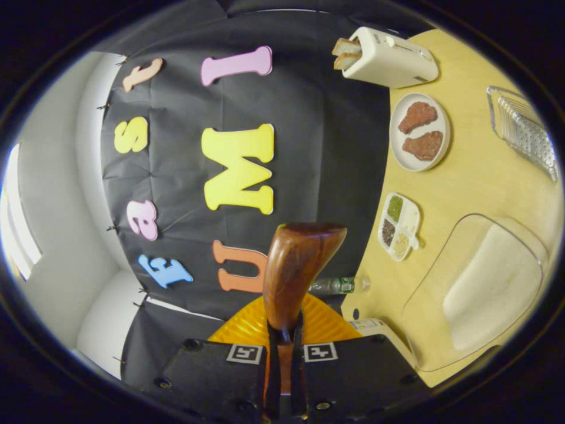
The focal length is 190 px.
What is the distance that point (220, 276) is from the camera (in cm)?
87.4

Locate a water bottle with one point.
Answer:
[338,285]

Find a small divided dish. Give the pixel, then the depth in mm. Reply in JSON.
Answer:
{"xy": [399, 227], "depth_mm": 414}

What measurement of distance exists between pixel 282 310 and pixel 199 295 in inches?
44.27

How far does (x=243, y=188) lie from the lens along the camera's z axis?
69.8 cm

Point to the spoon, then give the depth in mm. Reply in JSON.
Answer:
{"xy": [295, 268], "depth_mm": 76}

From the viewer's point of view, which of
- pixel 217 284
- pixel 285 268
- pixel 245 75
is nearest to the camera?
pixel 285 268

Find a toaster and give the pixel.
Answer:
(386, 56)

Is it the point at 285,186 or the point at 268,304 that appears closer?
the point at 268,304

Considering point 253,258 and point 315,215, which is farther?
point 253,258

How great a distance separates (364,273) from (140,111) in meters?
1.30

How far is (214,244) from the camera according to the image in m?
0.81

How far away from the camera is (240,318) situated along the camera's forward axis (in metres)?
0.09

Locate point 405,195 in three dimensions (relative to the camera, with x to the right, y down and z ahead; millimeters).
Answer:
(318, -49, 413)

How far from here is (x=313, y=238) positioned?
0.07 metres

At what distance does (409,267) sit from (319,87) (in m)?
0.66

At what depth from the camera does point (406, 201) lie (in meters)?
0.39

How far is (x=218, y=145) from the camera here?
2.090ft

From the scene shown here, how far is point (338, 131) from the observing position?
1.824ft

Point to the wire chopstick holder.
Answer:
(524, 132)

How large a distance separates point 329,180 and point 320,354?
62.7 centimetres

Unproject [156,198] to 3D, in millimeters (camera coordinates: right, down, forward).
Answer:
(-608, -79, 766)
